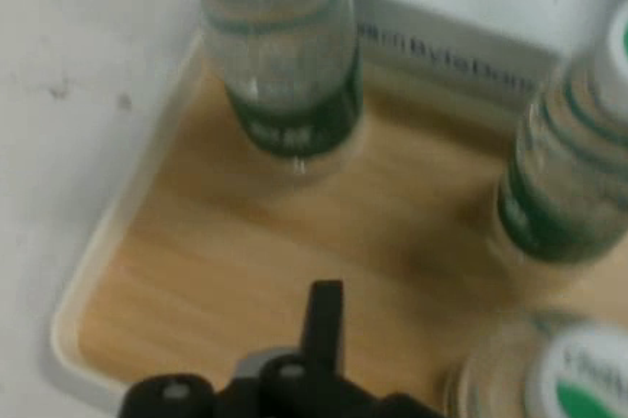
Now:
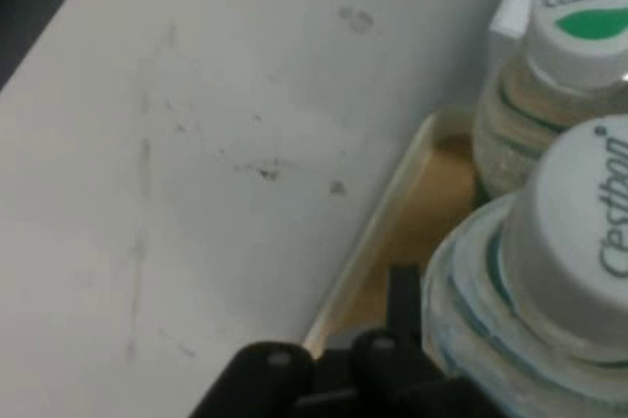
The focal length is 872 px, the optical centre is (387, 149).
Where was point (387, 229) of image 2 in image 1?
[171, 136]
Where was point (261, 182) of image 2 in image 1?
[51, 102]
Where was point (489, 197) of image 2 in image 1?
[233, 97]
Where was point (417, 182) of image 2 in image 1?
[199, 92]
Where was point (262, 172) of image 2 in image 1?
[52, 92]
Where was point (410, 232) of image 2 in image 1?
[193, 137]
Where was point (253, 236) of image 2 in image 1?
[46, 151]
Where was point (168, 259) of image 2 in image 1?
out of view
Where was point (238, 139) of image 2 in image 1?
[27, 61]
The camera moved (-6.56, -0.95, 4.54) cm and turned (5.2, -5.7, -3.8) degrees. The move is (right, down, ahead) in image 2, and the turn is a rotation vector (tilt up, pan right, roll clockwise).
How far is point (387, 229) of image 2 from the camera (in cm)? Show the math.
In image 1: (171, 136)
Lens distortion: small
Corrected for the turn = (171, 136) rotated by (-5.2, 5.7, 3.8) degrees = (260, 204)
Shift in x = 260 − 387 = -127 px
Pixels from centre = 260 − 387 = -127 px
Depth = (focal length × move right − pixels from centre × move ahead) ÷ shift = (872 × (-6.56) − (-127) × 4.54) ÷ (-127) = (-5720.32 − (-576.58)) ÷ (-127) = -5143.74 ÷ (-127) = 40.5 cm
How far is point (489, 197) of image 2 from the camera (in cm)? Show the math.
In image 1: (233, 97)
Lens distortion: small
Corrected for the turn = (233, 97) rotated by (-5.2, 5.7, 3.8) degrees = (322, 169)
Shift in x = 322 − 489 = -167 px
Pixels from centre = 322 − 387 = -65 px
Depth = (focal length × move right − pixels from centre × move ahead) ÷ shift = (872 × (-6.56) − (-65) × 4.54) ÷ (-167) = (-5720.32 − (-295.1)) ÷ (-167) = -5425.22 ÷ (-167) = 32.5 cm
